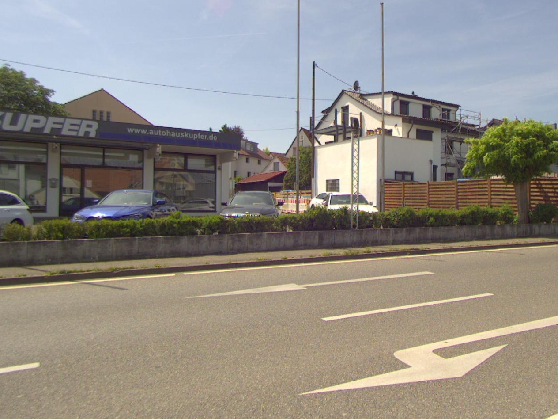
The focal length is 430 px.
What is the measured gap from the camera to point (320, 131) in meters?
36.6

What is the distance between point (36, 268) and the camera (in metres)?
7.91

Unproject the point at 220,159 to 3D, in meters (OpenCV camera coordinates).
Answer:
(-3.09, -2.54, 23.14)

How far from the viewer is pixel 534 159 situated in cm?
1558

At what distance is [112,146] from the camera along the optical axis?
69.8 feet

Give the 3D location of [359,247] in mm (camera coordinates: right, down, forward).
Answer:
(1995, 894, 10670)

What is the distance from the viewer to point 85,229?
9.44 metres

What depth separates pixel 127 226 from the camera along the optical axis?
9.77m

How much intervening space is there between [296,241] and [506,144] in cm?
944

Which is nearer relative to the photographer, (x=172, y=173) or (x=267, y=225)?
(x=267, y=225)

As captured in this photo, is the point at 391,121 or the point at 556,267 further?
the point at 391,121

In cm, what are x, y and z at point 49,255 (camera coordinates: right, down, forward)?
(-450, 86, 893)

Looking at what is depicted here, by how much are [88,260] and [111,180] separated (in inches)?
656

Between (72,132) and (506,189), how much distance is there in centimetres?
1840

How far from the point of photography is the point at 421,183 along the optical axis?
23149 millimetres

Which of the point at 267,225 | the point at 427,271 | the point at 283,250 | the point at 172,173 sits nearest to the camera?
the point at 427,271

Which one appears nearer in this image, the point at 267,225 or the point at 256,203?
the point at 267,225

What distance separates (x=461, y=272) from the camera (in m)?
8.10

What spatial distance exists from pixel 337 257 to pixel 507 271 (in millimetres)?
3539

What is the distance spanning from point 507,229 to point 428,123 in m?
18.5

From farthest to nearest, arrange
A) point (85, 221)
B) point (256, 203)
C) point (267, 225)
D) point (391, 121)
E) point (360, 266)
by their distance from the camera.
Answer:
1. point (391, 121)
2. point (256, 203)
3. point (267, 225)
4. point (85, 221)
5. point (360, 266)

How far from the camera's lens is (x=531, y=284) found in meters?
7.12

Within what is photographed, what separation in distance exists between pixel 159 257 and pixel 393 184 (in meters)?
18.3
